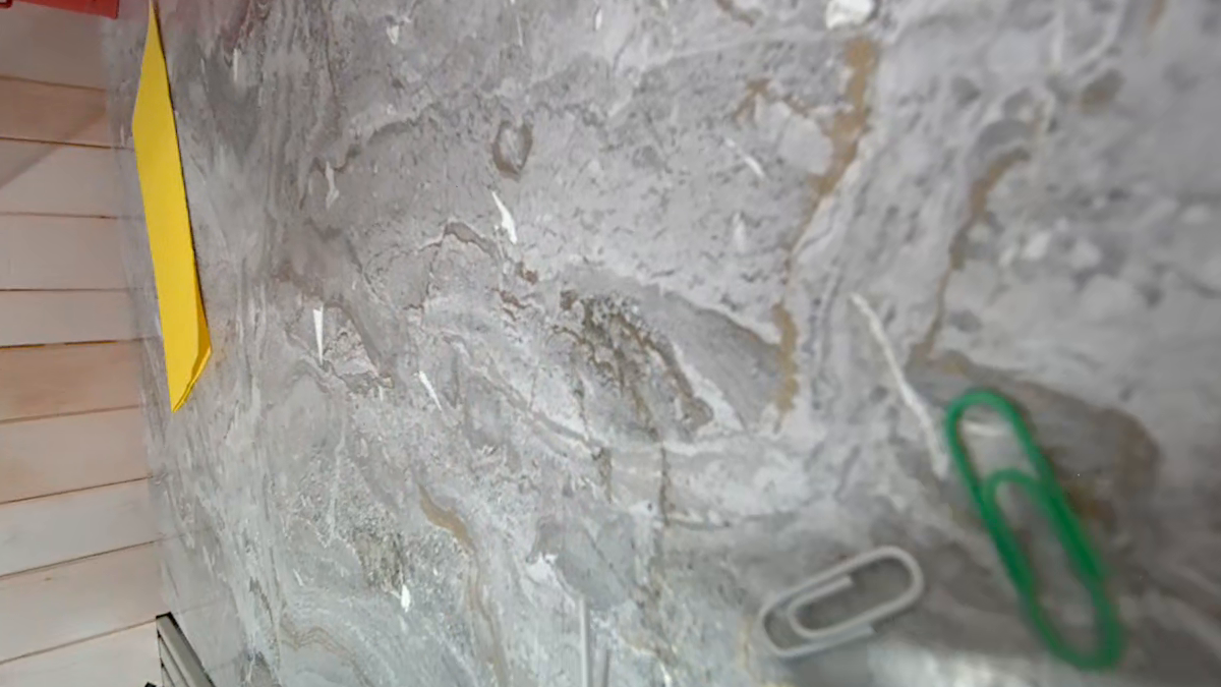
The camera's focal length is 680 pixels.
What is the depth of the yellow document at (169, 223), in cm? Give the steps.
Real span ≈ 22.0 cm
Opposite edges: (145, 48), (192, 388)
Span in the image = √((192 - 145)² + (388 - 48)²) = 343 px
Distance from the camera = focal length × real span / span in the image = 680 × 22.0 / 343 = 43.6 cm
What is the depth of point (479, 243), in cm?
16.1
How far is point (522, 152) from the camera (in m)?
0.14
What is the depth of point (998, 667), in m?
0.08
